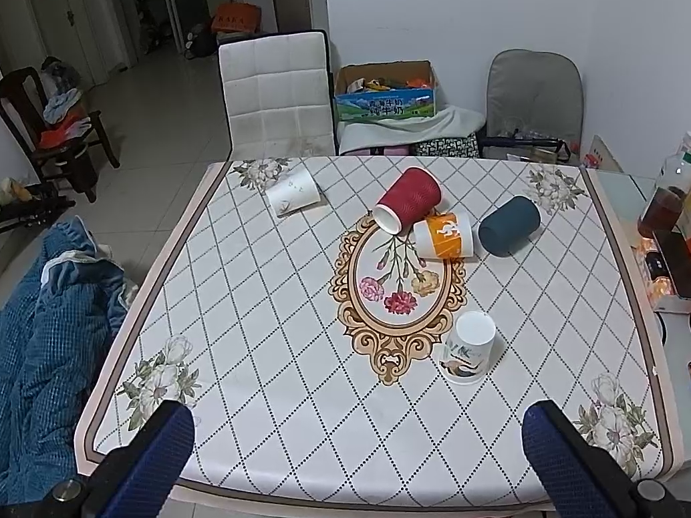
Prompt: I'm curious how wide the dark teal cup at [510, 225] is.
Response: 76 mm wide.

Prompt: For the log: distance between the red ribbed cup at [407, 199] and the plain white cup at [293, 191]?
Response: The distance is about 213 mm.

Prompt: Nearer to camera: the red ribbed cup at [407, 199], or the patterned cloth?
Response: That would be the patterned cloth.

